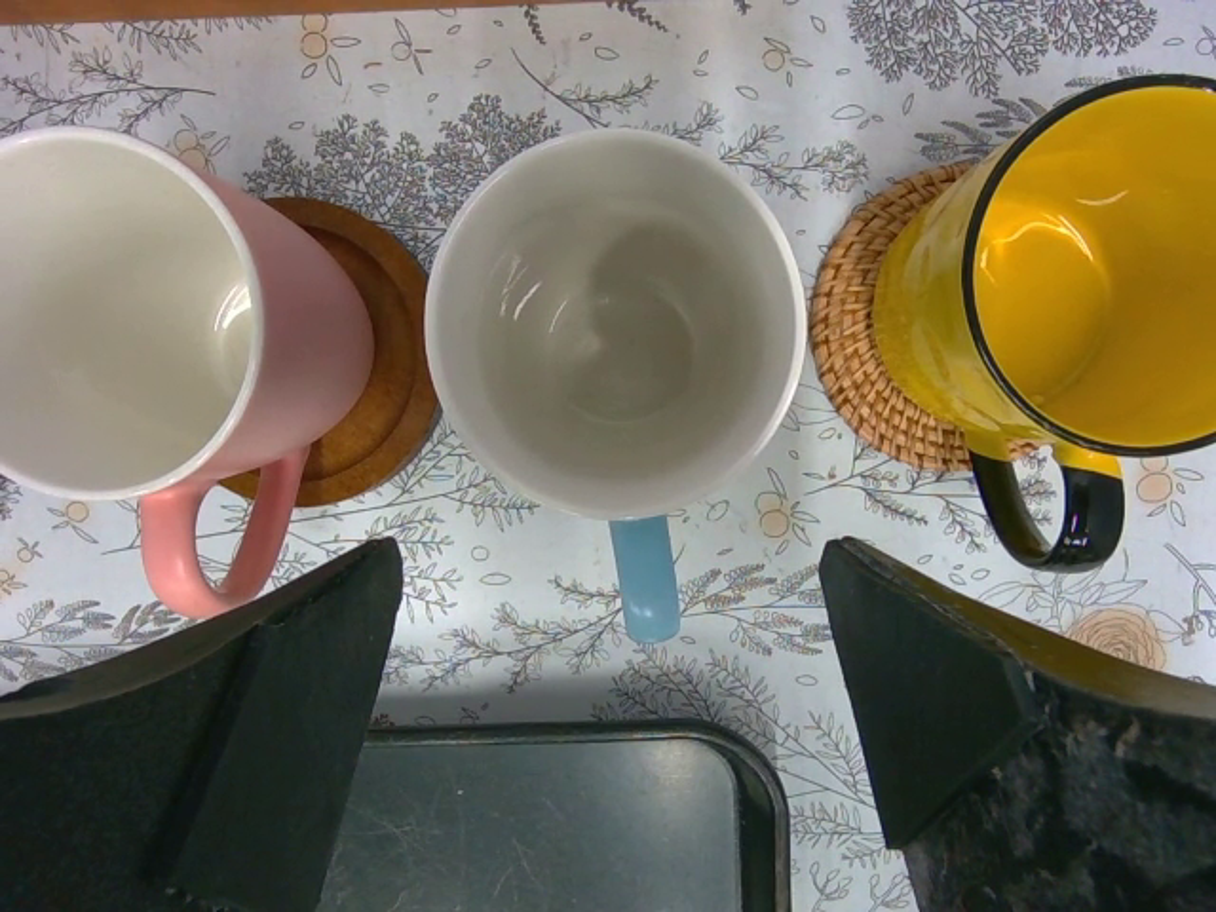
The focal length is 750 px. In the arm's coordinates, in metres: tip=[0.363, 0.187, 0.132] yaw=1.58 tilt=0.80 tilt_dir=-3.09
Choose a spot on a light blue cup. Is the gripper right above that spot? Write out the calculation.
Light blue cup: pixel (618, 323)
Spot straight below the gripper: (616, 540)
Gap right in the picture ≈ -0.003 m
Gap up in the picture ≈ 0.059 m
Picture right, in the arm's axes = (cos(yaw), sin(yaw)) = (cos(1.58), sin(1.58)) = (-0.009, 1.000)
Picture up, in the arm's axes = (-sin(yaw), cos(yaw)) = (-1.000, -0.009)
Move = gap right * picture right + gap up * picture up = -0.003 * (-0.009, 1.000) + 0.059 * (-1.000, -0.009) = (-0.059, -0.004) m
Goal = tip + move = (0.363, 0.187) + (-0.059, -0.004) = (0.304, 0.183) m
Length of the move = sqrt((-0.059)^2 + (-0.004)^2) = 0.059 m
Lined up (within 0.02 m)? 0.059 >= 0.02, so no
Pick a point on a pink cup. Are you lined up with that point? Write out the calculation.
Pink cup: pixel (114, 304)
Spot straight below the gripper: (616, 540)
Gap right in the picture ≈ -0.140 m
Gap up in the picture ≈ 0.058 m
Picture right, in the arm's axes = (cos(yaw), sin(yaw)) = (cos(1.58), sin(1.58)) = (-0.009, 1.000)
Picture up, in the arm's axes = (-sin(yaw), cos(yaw)) = (-1.000, -0.009)
Move = gap right * picture right + gap up * picture up = -0.140 * (-0.009, 1.000) + 0.058 * (-1.000, -0.009) = (-0.057, -0.141) m
Goal = tip + move = (0.363, 0.187) + (-0.057, -0.141) = (0.306, 0.046) m
Length of the move = sqrt((-0.057)^2 + (-0.141)^2) = 0.152 m
Lined up (within 0.02 m)? 0.152 >= 0.02, so no
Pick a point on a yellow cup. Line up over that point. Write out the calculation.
Yellow cup: pixel (1085, 266)
Spot straight below the gripper: (616, 540)
Gap right in the picture ≈ 0.153 m
Gap up in the picture ≈ 0.077 m
Picture right, in the arm's axes = (cos(yaw), sin(yaw)) = (cos(1.58), sin(1.58)) = (-0.009, 1.000)
Picture up, in the arm's axes = (-sin(yaw), cos(yaw)) = (-1.000, -0.009)
Move = gap right * picture right + gap up * picture up = 0.153 * (-0.009, 1.000) + 0.077 * (-1.000, -0.009) = (-0.078, 0.152) m
Goal = tip + move = (0.363, 0.187) + (-0.078, 0.152) = (0.285, 0.339) m
Length of the move = sqrt((-0.078)^2 + 0.152^2) = 0.171 m
Lined up before moving (within 0.02 m)? 0.171 >= 0.02, so no
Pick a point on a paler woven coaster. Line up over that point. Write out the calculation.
Paler woven coaster: pixel (863, 344)
Spot straight below the gripper: (616, 540)
Gap right in the picture ≈ 0.082 m
Gap up in the picture ≈ 0.052 m
Picture right, in the arm's axes = (cos(yaw), sin(yaw)) = (cos(1.58), sin(1.58)) = (-0.009, 1.000)
Picture up, in the arm's axes = (-sin(yaw), cos(yaw)) = (-1.000, -0.009)
Move = gap right * picture right + gap up * picture up = 0.082 * (-0.009, 1.000) + 0.052 * (-1.000, -0.009) = (-0.053, 0.082) m
Goal = tip + move = (0.363, 0.187) + (-0.053, 0.082) = (0.310, 0.269) m
Length of the move = sqrt((-0.053)^2 + 0.082^2) = 0.098 m
Lined up before moving (within 0.02 m)? 0.098 >= 0.02, so no
